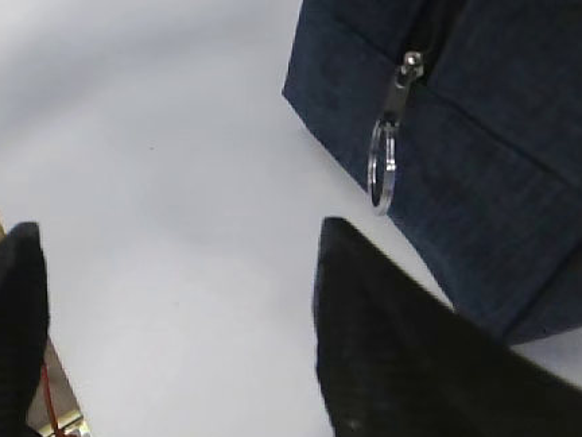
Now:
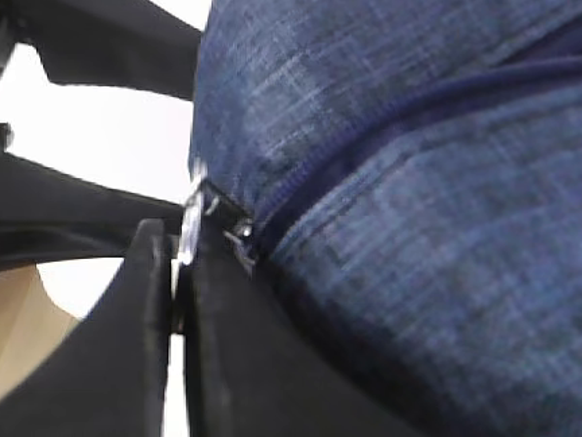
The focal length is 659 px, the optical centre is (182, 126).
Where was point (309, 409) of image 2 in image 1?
on the gripper
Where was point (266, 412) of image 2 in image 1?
on the gripper
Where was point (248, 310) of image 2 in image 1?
on the gripper
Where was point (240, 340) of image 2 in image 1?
on the gripper
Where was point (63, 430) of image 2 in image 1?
on the gripper
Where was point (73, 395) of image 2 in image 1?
on the gripper
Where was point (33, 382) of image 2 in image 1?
on the gripper
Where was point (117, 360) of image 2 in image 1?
on the gripper
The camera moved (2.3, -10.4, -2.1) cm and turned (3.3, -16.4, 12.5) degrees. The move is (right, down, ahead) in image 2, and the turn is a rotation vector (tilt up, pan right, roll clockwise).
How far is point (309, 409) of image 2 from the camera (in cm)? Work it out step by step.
Same point in image 1: it moves with the camera, so can't triangulate
Depth ≈ 6.5 cm
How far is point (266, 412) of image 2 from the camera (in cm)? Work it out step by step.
Same point in image 1: it moves with the camera, so can't triangulate
Depth ≈ 6.5 cm
